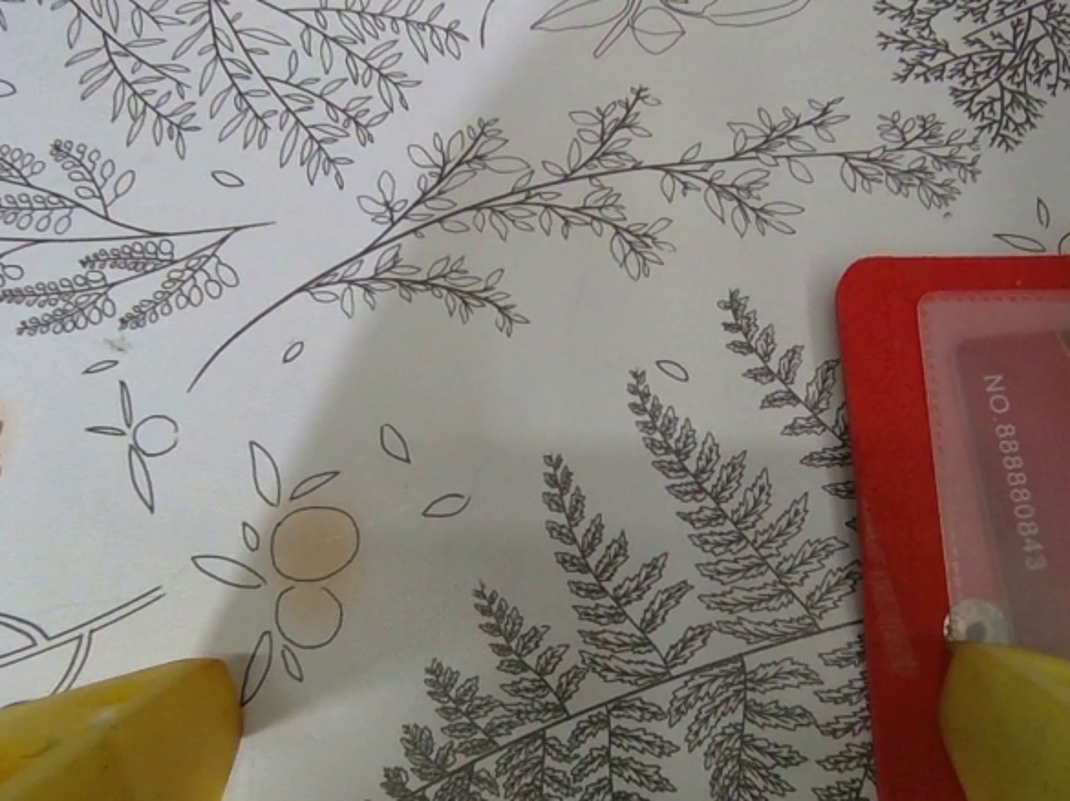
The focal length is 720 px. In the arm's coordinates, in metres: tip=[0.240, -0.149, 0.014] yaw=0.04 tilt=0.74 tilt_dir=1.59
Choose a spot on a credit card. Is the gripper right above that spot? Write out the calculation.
Credit card: at (1059, 403)
Where the gripper would land: (590, 686)
Error right in the picture: about 0.068 m
Error up in the picture: about 0.037 m
Picture right, in the arm's axes = (cos(yaw), sin(yaw)) = (cos(0.04), sin(0.04)) = (0.999, 0.040)
Picture up, in the arm's axes = (-sin(yaw), cos(yaw)) = (-0.040, 0.999)
Move = error right * picture right + error up * picture up = 0.068 * (0.999, 0.040) + 0.037 * (-0.040, 0.999) = (0.066, 0.040) m
Goal = tip + move = (0.240, -0.149) + (0.066, 0.040) = (0.306, -0.109) m
Distance to move = sqrt(0.066^2 + 0.040^2) = 0.077 m
Lined up (within 0.02 m)? 0.077 >= 0.02, so no
